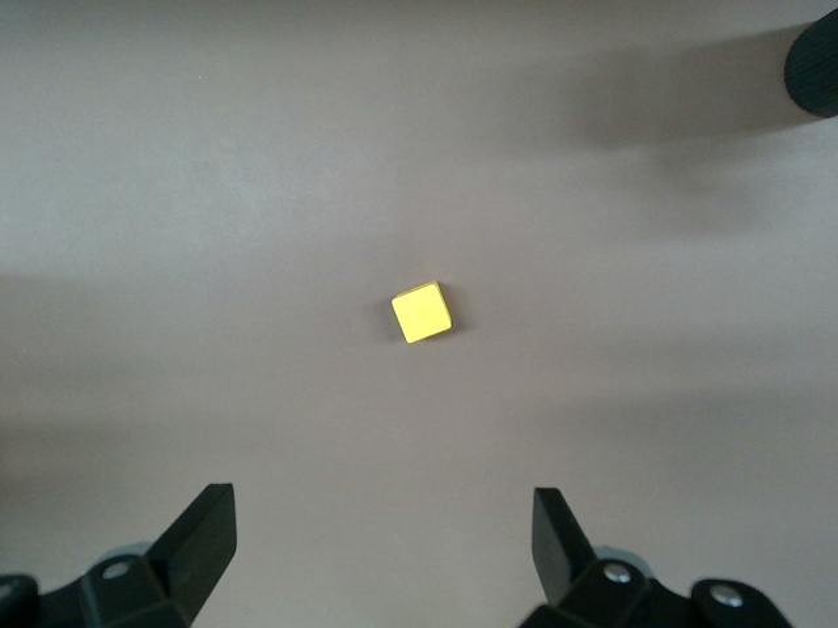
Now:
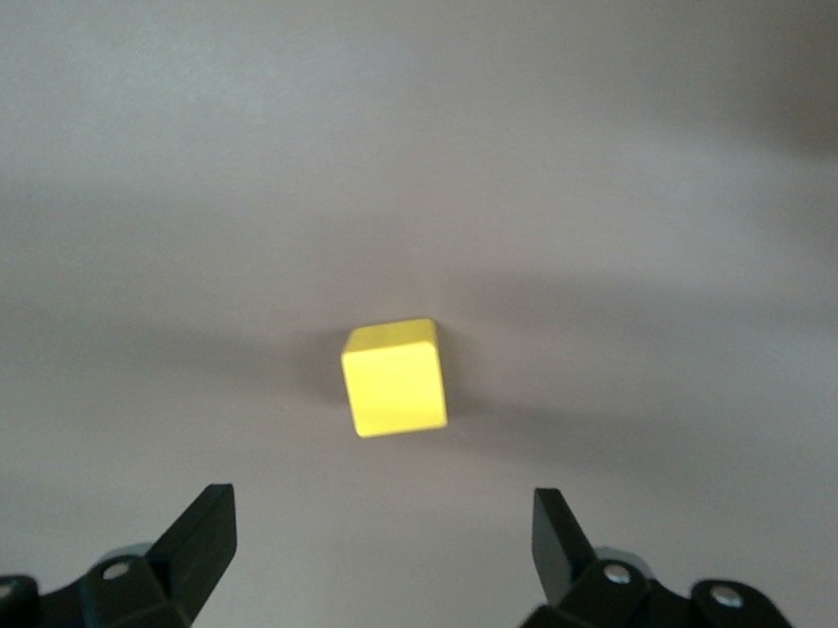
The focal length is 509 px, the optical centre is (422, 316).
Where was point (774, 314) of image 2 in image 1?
[621, 235]
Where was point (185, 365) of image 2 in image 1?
[311, 337]
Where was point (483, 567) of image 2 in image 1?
[502, 425]
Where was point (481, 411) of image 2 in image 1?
[475, 327]
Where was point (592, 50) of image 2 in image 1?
[482, 127]
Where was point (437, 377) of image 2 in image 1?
[441, 301]
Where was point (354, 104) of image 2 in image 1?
[372, 181]
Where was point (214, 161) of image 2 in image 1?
[309, 225]
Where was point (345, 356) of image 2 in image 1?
[393, 300]
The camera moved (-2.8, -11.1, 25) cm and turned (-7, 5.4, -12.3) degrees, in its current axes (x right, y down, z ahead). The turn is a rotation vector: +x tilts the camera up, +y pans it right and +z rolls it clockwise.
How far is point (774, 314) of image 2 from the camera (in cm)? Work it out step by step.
Match in image 1: (621, 235)
Lens distortion: small
Corrected for the turn = (621, 235) rotated by (7, -5.4, 12.3) degrees = (590, 213)
Shift in x = 590 - 774 = -184 px
Pixels from centre = 590 - 422 = 168 px
Depth = (focal length * move right - pixels from centre * move ahead) / shift = (509 * (-2.8) - 168 * 25) / (-184) = (-1425.2 - 4200) / (-184) = -5625.2 / (-184) = 30.6 cm
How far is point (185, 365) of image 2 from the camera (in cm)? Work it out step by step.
Match in image 1: (311, 337)
Lens distortion: small
Corrected for the turn = (311, 337) rotated by (7, -5.4, 12.3) degrees = (264, 245)
Shift in y = 245 - 365 = -120 px
Pixels from centre = 245 - 316 = -71 px
Depth = (focal length * move down - pixels from centre * move ahead) / shift = (509 * (-11.1) - (-71) * 25) / (-120) = (-5649.9 - (-1775)) / (-120) = -3874.9 / (-120) = 32.3 cm
